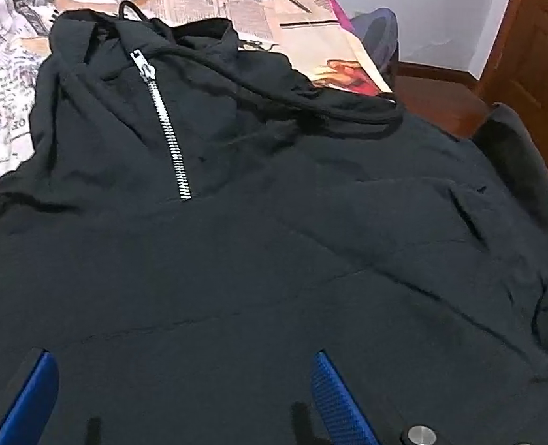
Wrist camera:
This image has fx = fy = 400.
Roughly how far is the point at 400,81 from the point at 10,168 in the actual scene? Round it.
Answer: 72 inches
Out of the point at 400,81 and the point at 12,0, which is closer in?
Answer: the point at 12,0
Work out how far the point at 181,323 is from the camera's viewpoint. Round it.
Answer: 7 inches
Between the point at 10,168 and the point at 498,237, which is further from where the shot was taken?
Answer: the point at 10,168
